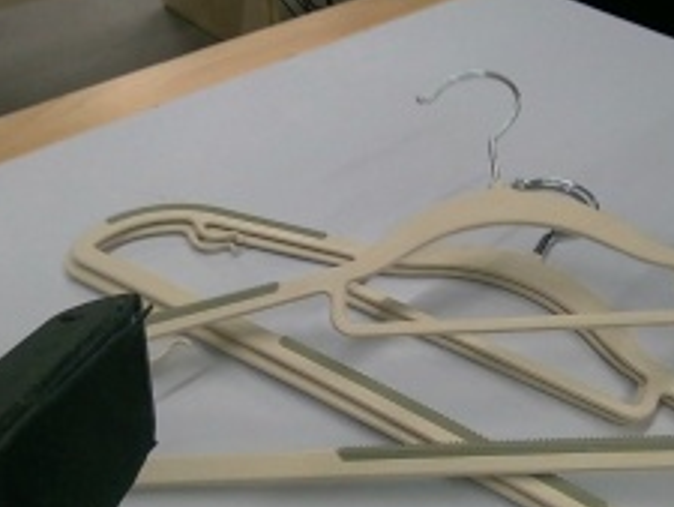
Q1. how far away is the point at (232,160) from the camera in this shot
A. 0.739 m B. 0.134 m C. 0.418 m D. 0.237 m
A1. C.

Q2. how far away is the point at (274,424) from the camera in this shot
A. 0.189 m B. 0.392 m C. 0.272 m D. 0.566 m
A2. C.

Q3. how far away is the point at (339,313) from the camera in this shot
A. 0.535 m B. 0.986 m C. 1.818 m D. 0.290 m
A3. D.

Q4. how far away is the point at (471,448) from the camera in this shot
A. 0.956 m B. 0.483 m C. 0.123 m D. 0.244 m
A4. D.

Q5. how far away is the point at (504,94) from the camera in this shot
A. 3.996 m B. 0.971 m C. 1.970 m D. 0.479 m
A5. D.

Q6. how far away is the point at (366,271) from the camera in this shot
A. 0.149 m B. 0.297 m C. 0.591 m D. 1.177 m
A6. B.

